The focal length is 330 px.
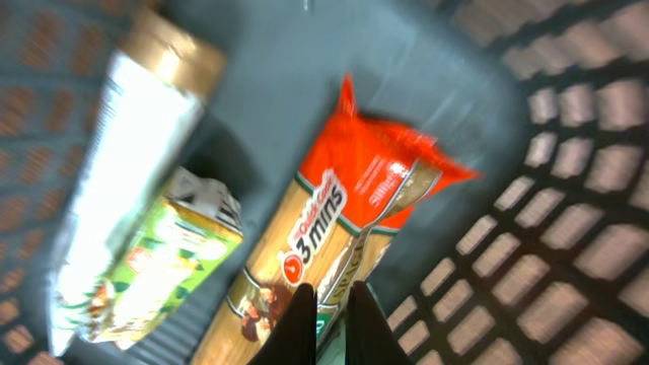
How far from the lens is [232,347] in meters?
0.225

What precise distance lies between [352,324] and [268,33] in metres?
0.183

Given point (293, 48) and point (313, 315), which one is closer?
point (313, 315)

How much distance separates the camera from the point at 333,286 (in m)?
0.195

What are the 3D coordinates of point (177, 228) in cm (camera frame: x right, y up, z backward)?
(-8.5, -2.6, -18.9)

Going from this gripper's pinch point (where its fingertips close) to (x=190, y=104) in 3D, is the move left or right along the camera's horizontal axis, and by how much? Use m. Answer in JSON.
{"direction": "left", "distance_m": 0.074}

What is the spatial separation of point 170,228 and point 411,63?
0.174m

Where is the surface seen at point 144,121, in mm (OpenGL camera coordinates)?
(-95, 33, -171)

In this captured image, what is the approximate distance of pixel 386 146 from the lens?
180 millimetres

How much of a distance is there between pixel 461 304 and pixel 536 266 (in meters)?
0.048

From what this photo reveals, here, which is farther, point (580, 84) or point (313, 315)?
point (580, 84)

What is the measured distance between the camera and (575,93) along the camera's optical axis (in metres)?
0.154

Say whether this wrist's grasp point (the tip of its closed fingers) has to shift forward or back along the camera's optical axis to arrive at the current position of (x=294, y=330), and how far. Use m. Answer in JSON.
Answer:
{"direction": "back", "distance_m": 0.028}

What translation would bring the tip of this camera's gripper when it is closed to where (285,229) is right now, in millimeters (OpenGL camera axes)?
(-25, 5, -115)

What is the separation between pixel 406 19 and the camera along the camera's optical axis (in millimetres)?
194

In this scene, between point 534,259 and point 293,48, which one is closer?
point 534,259

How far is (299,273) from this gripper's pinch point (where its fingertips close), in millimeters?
110

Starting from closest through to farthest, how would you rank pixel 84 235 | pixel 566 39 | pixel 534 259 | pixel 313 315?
pixel 313 315, pixel 566 39, pixel 534 259, pixel 84 235

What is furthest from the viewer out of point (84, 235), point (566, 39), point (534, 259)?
point (84, 235)

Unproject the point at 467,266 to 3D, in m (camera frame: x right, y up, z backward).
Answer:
(0.088, -0.051, -0.203)

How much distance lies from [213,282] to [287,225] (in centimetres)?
9.0

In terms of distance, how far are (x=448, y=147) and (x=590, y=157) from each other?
0.246 feet

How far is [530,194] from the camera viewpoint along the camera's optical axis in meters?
0.190

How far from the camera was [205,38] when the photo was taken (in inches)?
7.98

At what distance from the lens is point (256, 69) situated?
8.17 inches

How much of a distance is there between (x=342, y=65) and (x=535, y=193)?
0.137 meters

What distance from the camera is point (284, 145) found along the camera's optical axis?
8.69 inches
